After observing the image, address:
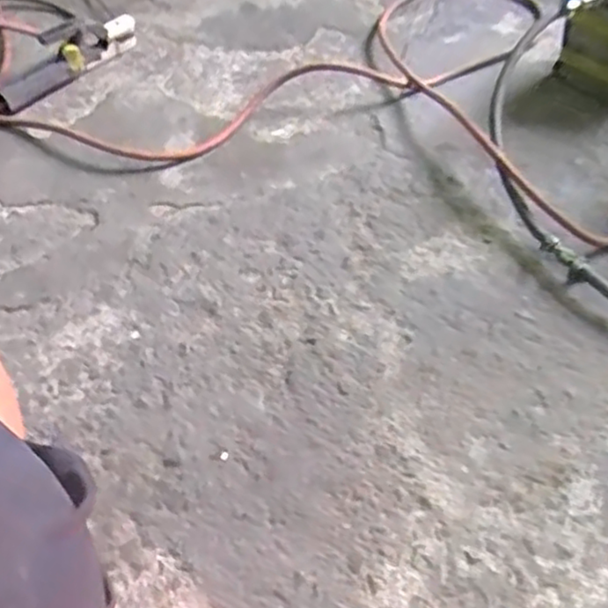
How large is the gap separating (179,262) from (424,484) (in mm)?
340

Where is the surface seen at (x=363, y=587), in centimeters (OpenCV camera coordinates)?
(5.0, 23.5, 55.3)

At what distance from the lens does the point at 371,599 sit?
0.549 m

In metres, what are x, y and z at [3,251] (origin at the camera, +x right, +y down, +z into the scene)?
(-0.338, -0.059, 0.752)

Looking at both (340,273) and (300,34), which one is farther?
(300,34)

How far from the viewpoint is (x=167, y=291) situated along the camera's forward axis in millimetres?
701

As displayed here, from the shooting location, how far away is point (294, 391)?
64.8cm

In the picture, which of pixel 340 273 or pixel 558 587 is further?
pixel 340 273

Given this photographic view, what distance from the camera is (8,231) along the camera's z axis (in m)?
0.766

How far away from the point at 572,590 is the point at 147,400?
1.339ft

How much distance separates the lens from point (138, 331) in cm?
67.1

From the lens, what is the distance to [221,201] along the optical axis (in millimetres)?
789

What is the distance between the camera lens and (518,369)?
2.247 ft

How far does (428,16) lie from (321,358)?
0.670 m

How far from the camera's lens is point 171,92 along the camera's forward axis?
941mm

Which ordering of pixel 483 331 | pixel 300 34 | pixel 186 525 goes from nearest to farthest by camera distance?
pixel 186 525, pixel 483 331, pixel 300 34

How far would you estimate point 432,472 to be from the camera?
2.015 feet

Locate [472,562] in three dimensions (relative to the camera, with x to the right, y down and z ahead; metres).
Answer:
(0.144, 0.221, 0.572)

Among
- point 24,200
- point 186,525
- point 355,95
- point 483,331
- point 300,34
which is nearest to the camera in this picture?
point 186,525

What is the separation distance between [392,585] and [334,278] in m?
0.314

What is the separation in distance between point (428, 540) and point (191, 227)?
0.415 meters

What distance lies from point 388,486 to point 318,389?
0.112m

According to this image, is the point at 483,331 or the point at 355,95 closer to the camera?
the point at 483,331
